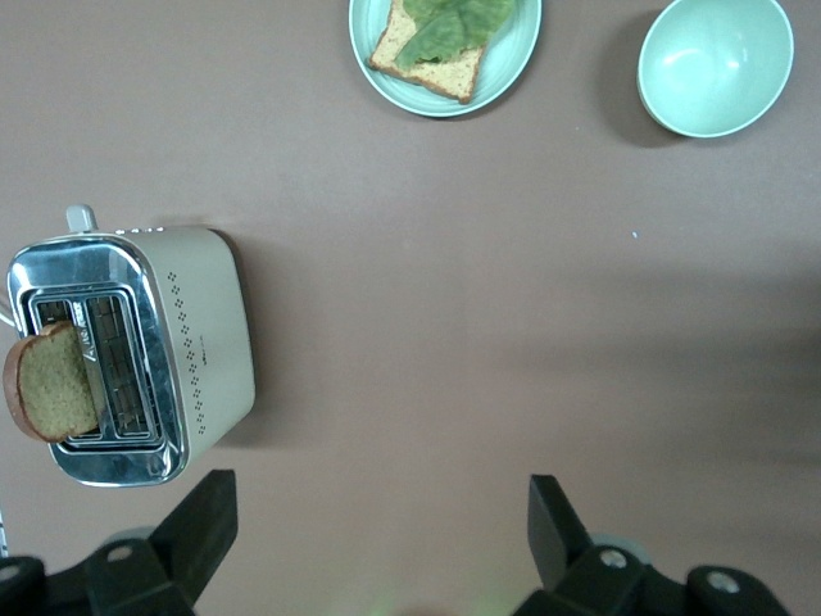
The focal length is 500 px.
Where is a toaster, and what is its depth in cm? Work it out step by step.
Location: (149, 298)
Edge pixels: (111, 232), (167, 480)
Apparent size = sqrt((167 - 111)^2 + (480 - 232)^2) = 254 px
Actual size ≈ 24.9 cm
Distance = focal length * actual size / apparent size = 500 * 24.9 / 254 = 49.0 cm
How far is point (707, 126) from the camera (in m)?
0.499
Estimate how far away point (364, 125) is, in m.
0.565
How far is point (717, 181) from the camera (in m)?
0.532
